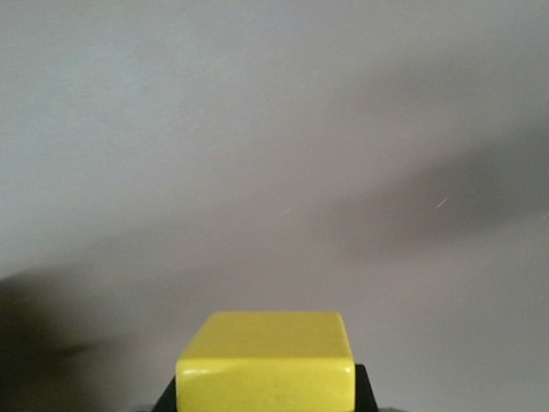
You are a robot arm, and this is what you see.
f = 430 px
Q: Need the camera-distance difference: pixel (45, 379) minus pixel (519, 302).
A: Around 9.8 cm, I think.
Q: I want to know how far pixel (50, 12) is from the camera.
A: That's 34.3 cm.
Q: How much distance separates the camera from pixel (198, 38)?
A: About 33.4 cm from the camera.
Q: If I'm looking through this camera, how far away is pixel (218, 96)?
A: Estimated at 34.6 cm.
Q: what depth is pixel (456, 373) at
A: Its depth is about 40.1 cm.
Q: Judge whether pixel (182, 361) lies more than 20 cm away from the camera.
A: no
